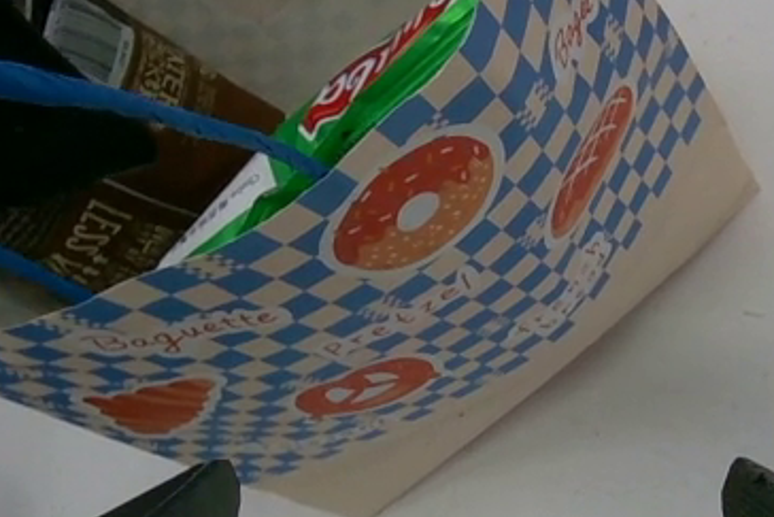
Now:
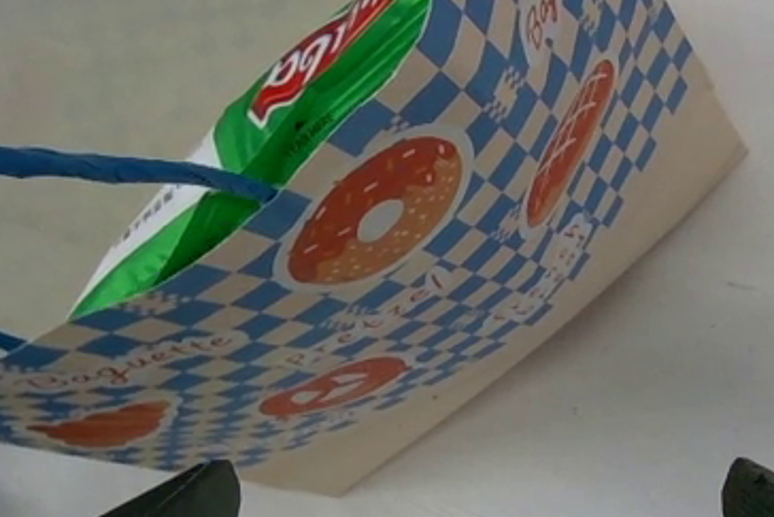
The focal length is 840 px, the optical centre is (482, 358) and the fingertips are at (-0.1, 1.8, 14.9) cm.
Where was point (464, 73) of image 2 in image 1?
[500, 80]
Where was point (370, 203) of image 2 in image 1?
[410, 193]
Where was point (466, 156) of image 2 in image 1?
[498, 159]
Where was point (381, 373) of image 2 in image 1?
[411, 377]
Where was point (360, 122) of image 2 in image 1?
[405, 114]
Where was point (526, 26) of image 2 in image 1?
[554, 46]
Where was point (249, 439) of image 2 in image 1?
[284, 440]
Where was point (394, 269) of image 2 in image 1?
[428, 262]
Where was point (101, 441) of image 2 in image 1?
[147, 425]
